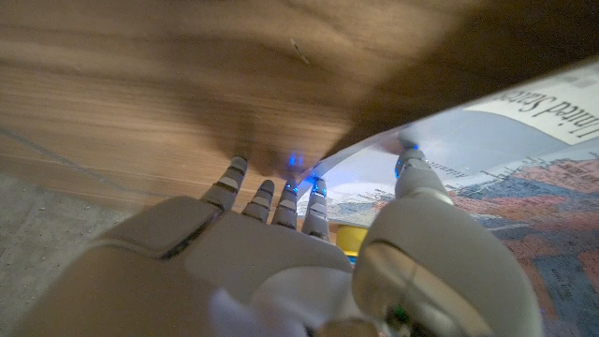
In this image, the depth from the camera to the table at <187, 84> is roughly 11.4 cm.
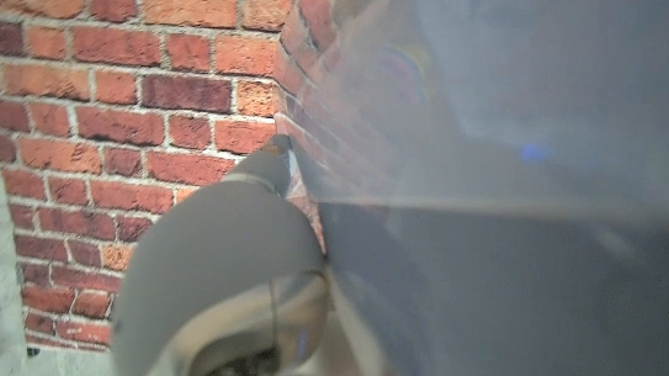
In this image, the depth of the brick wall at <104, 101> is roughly 56.4 cm.
